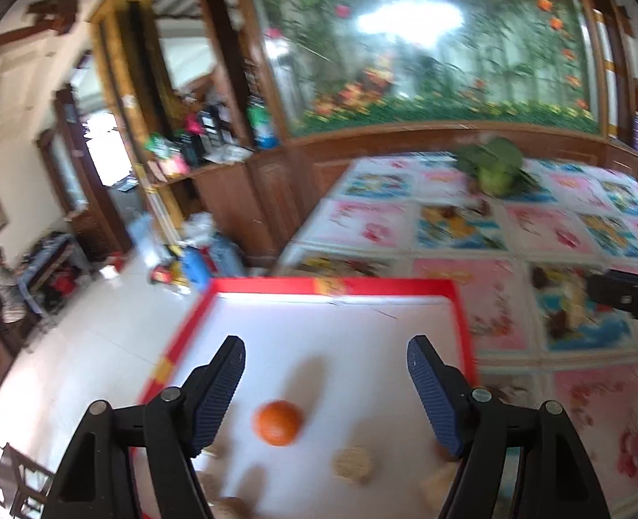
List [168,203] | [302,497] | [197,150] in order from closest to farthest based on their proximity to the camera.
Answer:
[302,497] < [197,150] < [168,203]

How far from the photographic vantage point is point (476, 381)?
150 mm

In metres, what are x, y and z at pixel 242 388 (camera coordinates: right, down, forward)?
(-0.066, 0.109, 0.208)

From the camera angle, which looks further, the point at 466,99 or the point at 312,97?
the point at 312,97

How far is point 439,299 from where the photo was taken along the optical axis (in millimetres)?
243

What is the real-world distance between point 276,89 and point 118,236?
282.4cm

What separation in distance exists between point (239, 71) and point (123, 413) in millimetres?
1695

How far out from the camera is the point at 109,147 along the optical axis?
10.892ft

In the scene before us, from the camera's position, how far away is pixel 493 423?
0.053 metres

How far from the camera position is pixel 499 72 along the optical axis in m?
0.852

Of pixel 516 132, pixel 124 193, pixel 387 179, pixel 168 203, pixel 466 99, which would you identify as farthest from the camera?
pixel 124 193

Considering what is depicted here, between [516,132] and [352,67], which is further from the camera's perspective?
[352,67]

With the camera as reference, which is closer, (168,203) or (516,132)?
(516,132)

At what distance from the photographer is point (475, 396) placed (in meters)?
0.066

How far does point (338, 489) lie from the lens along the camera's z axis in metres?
0.129

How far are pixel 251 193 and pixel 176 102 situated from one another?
1.154m

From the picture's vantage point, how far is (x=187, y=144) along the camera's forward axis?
4.535 feet

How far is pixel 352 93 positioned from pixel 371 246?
1.130m

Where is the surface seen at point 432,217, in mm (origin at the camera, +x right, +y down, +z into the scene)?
(170, -64, 381)

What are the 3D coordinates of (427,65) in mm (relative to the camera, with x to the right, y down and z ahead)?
(499, -920, 968)

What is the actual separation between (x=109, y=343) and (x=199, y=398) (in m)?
2.161

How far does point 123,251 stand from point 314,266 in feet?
11.513

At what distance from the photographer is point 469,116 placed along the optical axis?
1.024 meters
